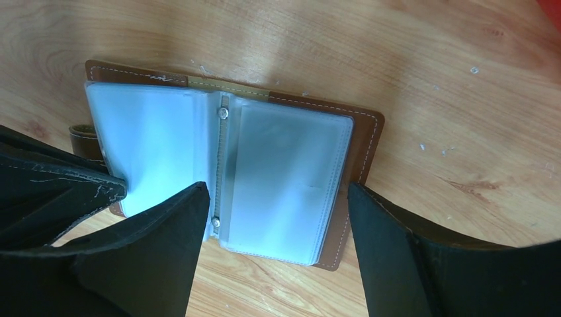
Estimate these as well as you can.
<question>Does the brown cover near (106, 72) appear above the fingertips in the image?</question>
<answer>Yes.</answer>
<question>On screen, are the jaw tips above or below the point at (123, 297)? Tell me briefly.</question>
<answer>The jaw tips appear above the point at (123, 297) in the image.</answer>
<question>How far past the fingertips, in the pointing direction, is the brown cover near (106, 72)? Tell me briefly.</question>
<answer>5.4 cm in the pointing direction.</answer>
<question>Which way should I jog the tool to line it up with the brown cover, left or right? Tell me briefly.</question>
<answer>Left, no doubt.</answer>
